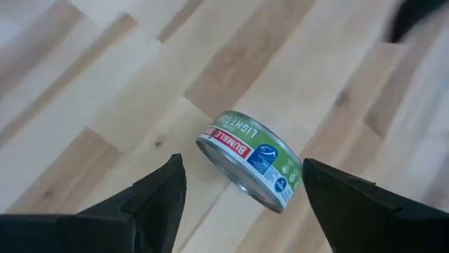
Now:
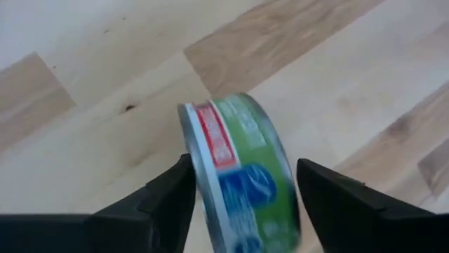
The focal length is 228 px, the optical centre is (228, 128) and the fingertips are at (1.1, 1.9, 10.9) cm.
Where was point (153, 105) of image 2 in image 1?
[174, 136]
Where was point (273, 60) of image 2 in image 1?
[243, 82]
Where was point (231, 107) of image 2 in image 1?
[230, 124]
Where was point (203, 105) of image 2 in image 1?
[214, 132]
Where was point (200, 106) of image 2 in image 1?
[213, 133]
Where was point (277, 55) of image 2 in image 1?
[244, 78]
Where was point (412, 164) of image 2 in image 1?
[359, 121]
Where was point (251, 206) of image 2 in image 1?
[270, 164]
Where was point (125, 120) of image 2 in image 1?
[159, 153]
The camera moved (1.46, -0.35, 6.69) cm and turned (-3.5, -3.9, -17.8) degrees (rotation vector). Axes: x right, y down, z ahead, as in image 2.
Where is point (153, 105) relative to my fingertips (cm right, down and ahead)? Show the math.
Same point in image 1: (174, 136)
Lens distortion: small
With the camera's turn undone = (174, 136) rotated by (3.5, 3.9, 17.8) degrees = (192, 108)
Disparity in x = 192 - 153 = 39 px
Pixels from centre = 192 - 228 = -36 px
Depth = (focal length * move right - pixels from centre * move ahead) / disparity = (228 * 1.46 - (-36) * 6.69) / 39 = (332.88 - (-240.84)) / 39 = 573.72 / 39 = 14.7 cm
Right of the camera = (x - centre x) * depth / focal length = (153 - 228) * 14.7 / 228 = -4.8 cm
Down from the camera = (y - centre y) * depth / focal length = (105 - 128) * 14.7 / 228 = -1.5 cm
From the fingertips = (right, down, depth) - fingertips = (-4.8, -1.5, 14.7) - (1.1, 1.9, 10.9) = (-5.9, -3.4, 3.8) cm
Between the fingers? no
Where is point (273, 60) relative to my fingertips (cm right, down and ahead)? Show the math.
Same point in image 1: (243, 82)
Lens distortion: small, but the point shifts too little to triangulate reliably
Estimated depth ≈ 16.5 cm
Right of the camera = (x - centre x) * depth / focal length = (273 - 228) * 16.5 / 228 = 3.3 cm
Down from the camera = (y - centre y) * depth / focal length = (60 - 128) * 16.5 / 228 = -4.9 cm
From the fingertips = (right, down, depth) - fingertips = (3.3, -4.9, 16.5) - (1.1, 1.9, 10.9) = (2.2, -6.8, 5.6) cm
Between the fingers? no
